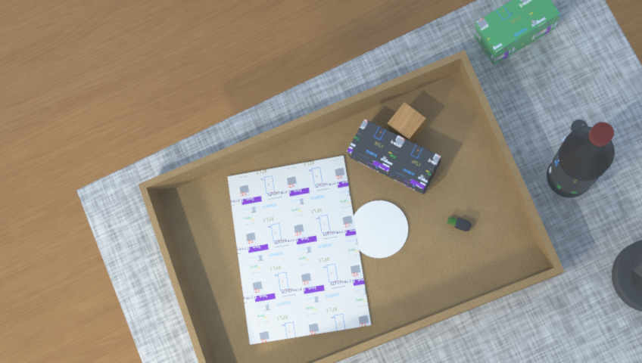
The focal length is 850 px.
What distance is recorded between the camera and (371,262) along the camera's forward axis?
145.5 cm

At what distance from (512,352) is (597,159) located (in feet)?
1.214

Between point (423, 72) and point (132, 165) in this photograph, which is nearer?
point (423, 72)

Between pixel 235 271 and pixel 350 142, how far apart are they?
0.302 m

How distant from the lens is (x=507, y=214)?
1438 mm

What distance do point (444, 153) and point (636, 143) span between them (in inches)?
12.64

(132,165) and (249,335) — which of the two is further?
(132,165)

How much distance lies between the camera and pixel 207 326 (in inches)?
57.99

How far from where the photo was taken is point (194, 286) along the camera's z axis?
1.489m

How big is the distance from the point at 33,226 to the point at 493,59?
4.856 feet

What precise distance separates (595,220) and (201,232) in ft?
2.217

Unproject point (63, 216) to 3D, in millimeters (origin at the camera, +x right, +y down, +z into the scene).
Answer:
(-723, 99, 2388)

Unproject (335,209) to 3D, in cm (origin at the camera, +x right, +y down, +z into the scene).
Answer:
(2.6, 4.9, 147.6)

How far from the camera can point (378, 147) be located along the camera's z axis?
1.437 meters

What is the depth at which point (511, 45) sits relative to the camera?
1438mm

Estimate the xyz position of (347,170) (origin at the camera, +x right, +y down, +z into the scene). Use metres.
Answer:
(0.047, -0.019, 1.490)

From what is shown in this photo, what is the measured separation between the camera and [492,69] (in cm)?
149.2

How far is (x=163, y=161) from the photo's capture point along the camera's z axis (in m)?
1.543

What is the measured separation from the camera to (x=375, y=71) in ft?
4.988

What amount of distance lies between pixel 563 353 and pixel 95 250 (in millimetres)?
1411
